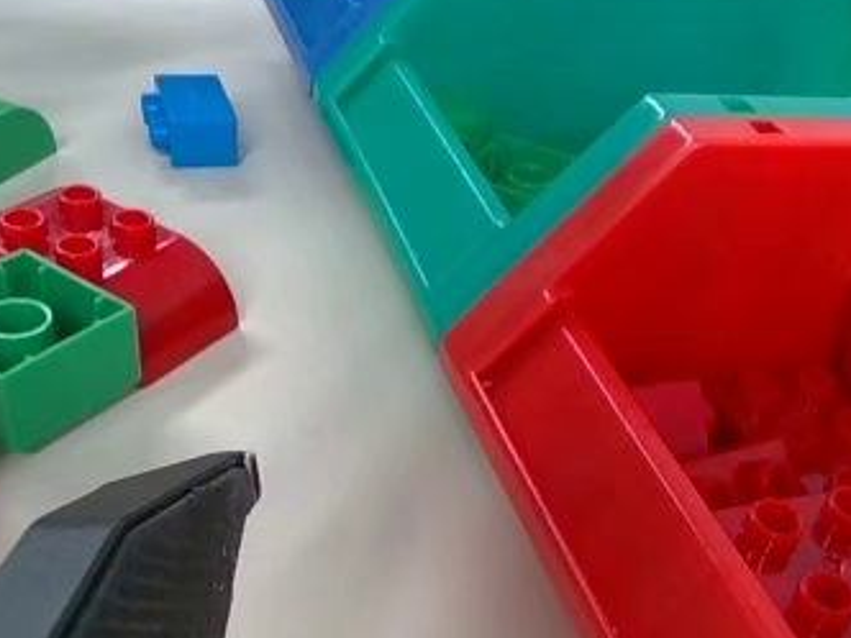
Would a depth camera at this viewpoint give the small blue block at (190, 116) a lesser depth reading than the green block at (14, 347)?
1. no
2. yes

1

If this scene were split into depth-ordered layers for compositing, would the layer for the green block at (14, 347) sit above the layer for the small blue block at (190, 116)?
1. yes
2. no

1

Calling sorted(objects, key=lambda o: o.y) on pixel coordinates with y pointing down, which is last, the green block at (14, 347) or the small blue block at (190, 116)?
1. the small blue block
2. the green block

2

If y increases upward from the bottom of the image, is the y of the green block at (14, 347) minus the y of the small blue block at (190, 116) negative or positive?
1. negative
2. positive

1

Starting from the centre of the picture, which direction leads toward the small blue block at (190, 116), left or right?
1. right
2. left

2

